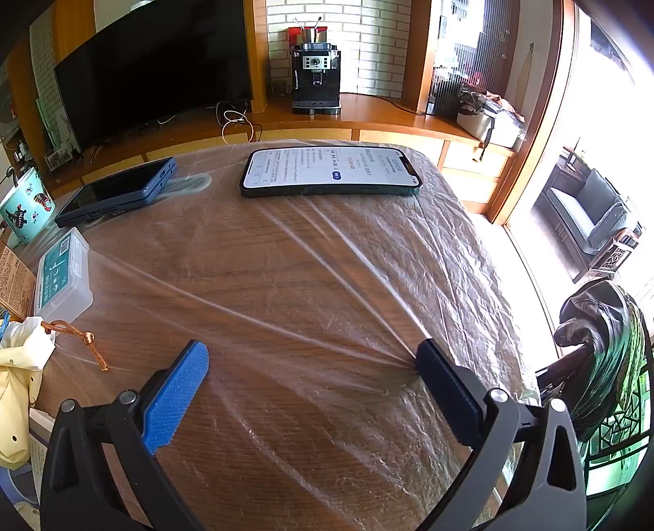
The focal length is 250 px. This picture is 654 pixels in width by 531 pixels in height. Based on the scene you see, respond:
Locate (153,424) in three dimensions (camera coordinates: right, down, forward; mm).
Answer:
(-50, 46, 57)

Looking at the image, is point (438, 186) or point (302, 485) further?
point (438, 186)

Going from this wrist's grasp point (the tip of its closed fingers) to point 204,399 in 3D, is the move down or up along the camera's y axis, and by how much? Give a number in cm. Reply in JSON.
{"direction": "down", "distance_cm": 2.1}

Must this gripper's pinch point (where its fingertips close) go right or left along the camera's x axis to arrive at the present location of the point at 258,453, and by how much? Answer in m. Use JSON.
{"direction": "left", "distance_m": 0.025}

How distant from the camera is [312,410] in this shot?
99mm

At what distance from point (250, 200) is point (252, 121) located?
1.015 meters

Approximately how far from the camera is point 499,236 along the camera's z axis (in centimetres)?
123.2

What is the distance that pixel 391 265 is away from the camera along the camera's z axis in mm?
143

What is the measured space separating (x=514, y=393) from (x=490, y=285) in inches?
2.82

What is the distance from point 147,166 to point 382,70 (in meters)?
1.537

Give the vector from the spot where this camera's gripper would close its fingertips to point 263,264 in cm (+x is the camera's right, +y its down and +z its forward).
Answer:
(-3.0, -4.3, 1.5)

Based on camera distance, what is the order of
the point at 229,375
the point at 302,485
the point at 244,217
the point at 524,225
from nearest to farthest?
the point at 302,485 → the point at 229,375 → the point at 244,217 → the point at 524,225

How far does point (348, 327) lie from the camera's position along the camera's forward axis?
0.122 meters

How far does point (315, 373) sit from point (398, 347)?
4.2 cm

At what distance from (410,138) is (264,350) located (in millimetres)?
1188

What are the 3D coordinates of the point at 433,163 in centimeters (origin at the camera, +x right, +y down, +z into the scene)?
(12.2, -11.4, 22.1)

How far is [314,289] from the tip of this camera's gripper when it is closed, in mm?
30

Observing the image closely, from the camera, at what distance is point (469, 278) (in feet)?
0.453

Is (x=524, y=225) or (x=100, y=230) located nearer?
(x=100, y=230)

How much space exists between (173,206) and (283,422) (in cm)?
17.7

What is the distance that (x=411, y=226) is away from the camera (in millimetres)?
162

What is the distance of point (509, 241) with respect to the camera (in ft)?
3.978

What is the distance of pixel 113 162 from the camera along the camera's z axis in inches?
36.63

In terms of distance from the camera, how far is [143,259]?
14.7 cm

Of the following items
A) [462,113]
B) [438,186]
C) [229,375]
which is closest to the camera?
[229,375]

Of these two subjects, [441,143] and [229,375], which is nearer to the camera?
[229,375]

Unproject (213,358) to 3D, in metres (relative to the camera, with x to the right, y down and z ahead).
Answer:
(-0.049, 0.040, 0.111)
